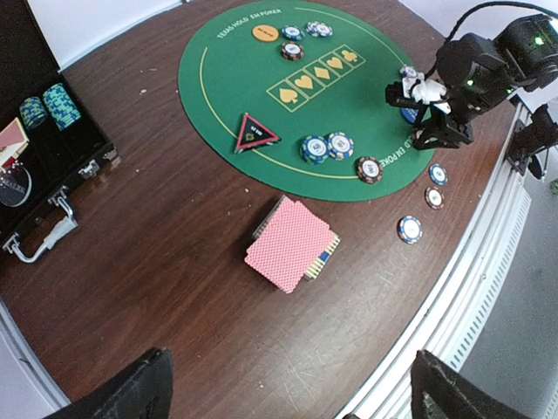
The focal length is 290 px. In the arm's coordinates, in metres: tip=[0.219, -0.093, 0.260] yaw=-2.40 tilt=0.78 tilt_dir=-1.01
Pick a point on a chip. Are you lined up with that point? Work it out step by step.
Chip: pixel (410, 227)
Where the gripper would land, going straight down: (251, 332)
Gap right in the image: about 0.224 m
Gap up in the image: about 0.143 m
Image right, in the arm's axes = (cos(yaw), sin(yaw)) = (cos(-2.40), sin(-2.40)) = (-0.737, -0.675)
Image up, in the arm's axes = (-sin(yaw), cos(yaw)) = (0.675, -0.737)
Move = gap right * image right + gap up * image up = 0.224 * (-0.737, -0.675) + 0.143 * (0.675, -0.737) = (-0.069, -0.257) m
Target = tip + move = (0.219, -0.093) + (-0.069, -0.257) = (0.150, -0.350) m
Length of the move = sqrt((-0.069)^2 + (-0.257)^2) = 0.266 m
Lined up (within 0.02 m)? 0.266 >= 0.02, so no
